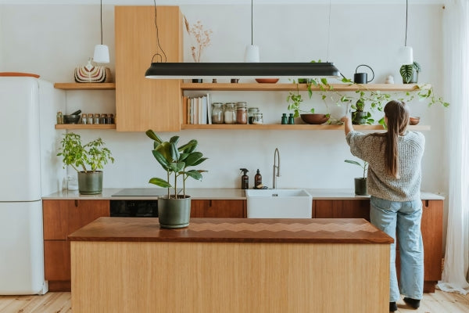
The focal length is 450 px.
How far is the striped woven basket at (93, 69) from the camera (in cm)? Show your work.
Endpoints: (73, 73), (111, 72)
True size ≈ 36.6 cm
Apparent size = sqrt((111 - 73)^2 + (73 - 72)^2) = 38 px
Distance from the camera = focal length * true size / apparent size = 450 * 36.6 / 38 = 433.4 cm
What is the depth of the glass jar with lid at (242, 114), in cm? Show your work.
Endpoints: (241, 101), (241, 124)
True size ≈ 21.7 cm
Apparent size = 124 - 101 = 23 px
Distance from the camera = focal length * true size / apparent size = 450 * 21.7 / 23 = 424.6 cm
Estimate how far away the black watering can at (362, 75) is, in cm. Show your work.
Endpoints: (353, 74), (374, 74)
True size ≈ 20.0 cm
Apparent size = 374 - 353 = 21 px
Distance from the camera = focal length * true size / apparent size = 450 * 20.0 / 21 = 428.6 cm
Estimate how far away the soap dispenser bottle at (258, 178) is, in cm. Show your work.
Endpoints: (258, 169), (258, 189)
True size ≈ 19.8 cm
Apparent size = 189 - 169 = 20 px
Distance from the camera = focal length * true size / apparent size = 450 * 19.8 / 20 = 445.5 cm
